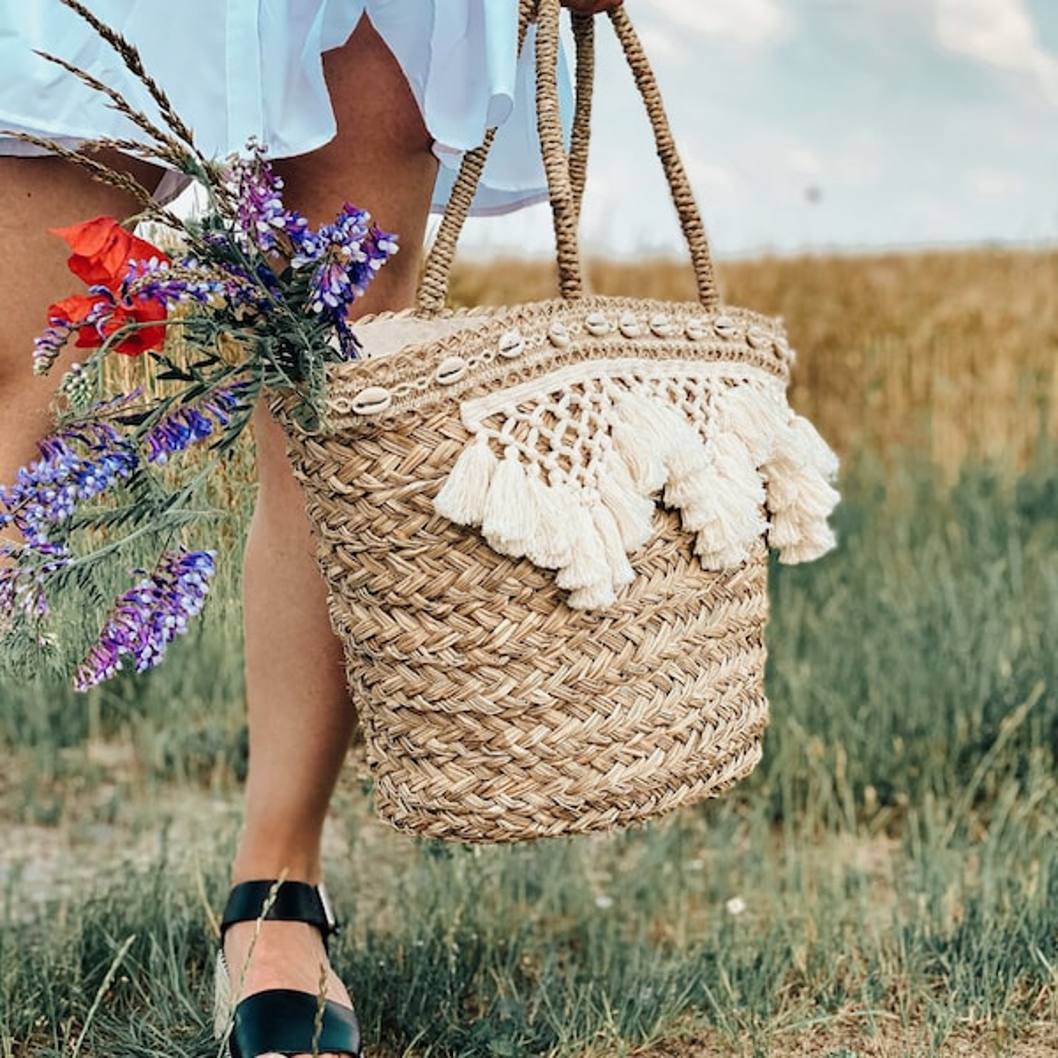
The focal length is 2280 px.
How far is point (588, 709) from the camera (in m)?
1.35
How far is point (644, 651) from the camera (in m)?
1.36
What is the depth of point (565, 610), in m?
1.33
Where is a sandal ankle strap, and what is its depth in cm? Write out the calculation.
Position in the image: (281, 905)
Endpoints: (228, 901), (334, 910)
Apparent span = sqrt((334 - 228)^2 + (910 - 901)^2) = 106 px
Actual span: about 7.2 cm
Depth = focal length * actual span / apparent span = 2280 * 7.2 / 106 = 154.9 cm
